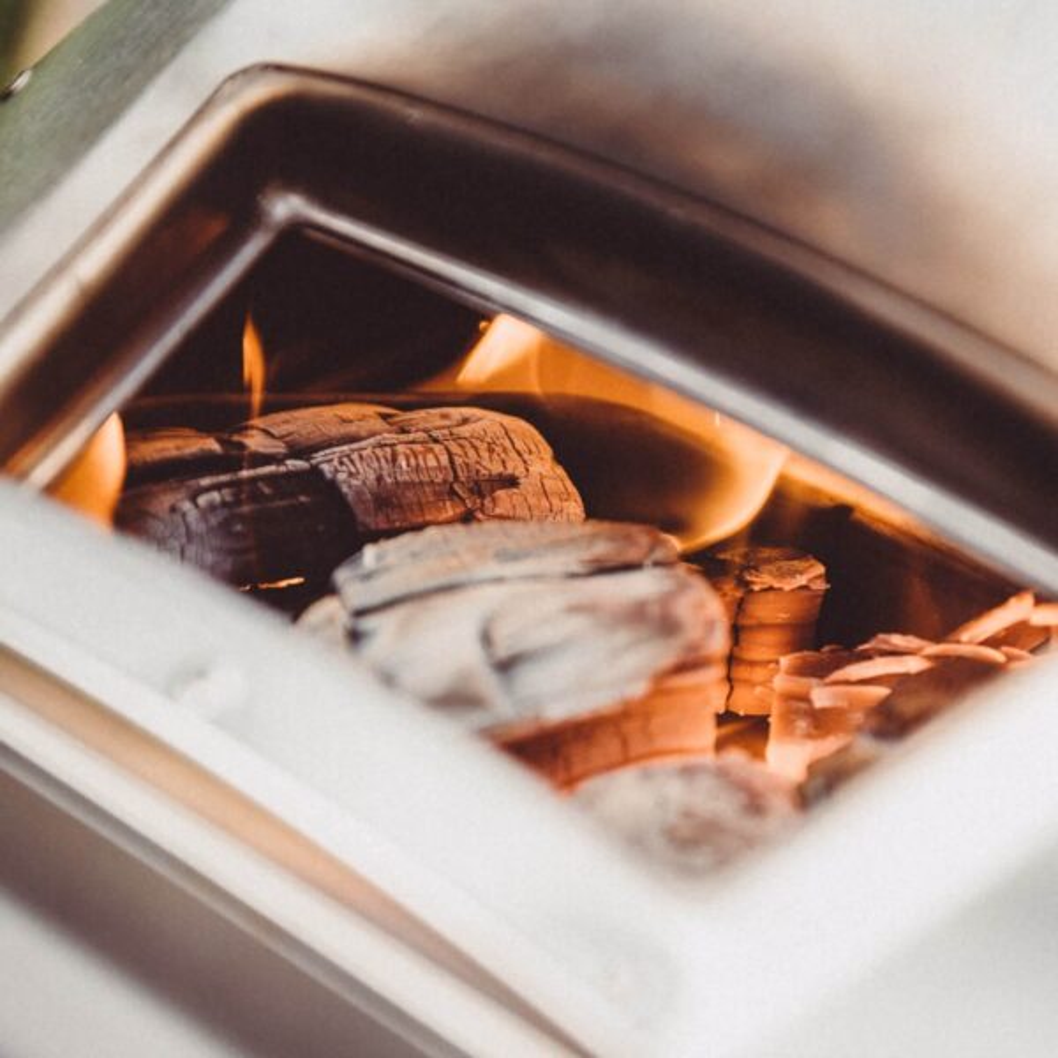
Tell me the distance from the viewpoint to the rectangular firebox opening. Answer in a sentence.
I'd estimate 41.9 centimeters.
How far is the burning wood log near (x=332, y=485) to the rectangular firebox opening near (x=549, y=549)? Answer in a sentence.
My estimate is 6.2 centimeters.
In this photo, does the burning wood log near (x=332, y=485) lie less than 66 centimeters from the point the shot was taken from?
yes
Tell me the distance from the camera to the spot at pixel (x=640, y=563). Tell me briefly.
Maybe 42.2 centimeters.
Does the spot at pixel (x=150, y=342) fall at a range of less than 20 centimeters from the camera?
no
